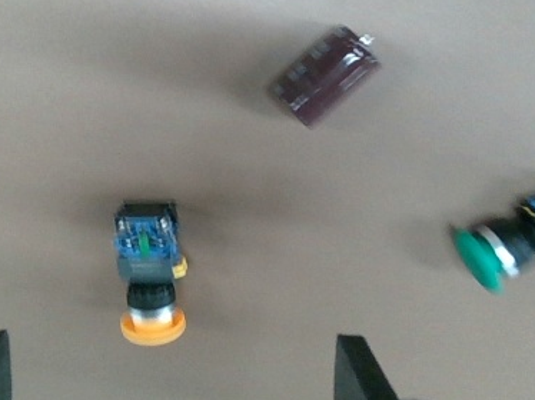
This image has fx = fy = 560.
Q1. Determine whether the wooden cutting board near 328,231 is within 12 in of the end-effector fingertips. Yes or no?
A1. I can't tell, because I don't see any wooden cutting board.

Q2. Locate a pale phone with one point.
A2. I don't see any pale phone in this image.

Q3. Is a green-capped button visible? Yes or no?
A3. yes

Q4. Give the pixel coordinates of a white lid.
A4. This photo doesn't show any white lid.

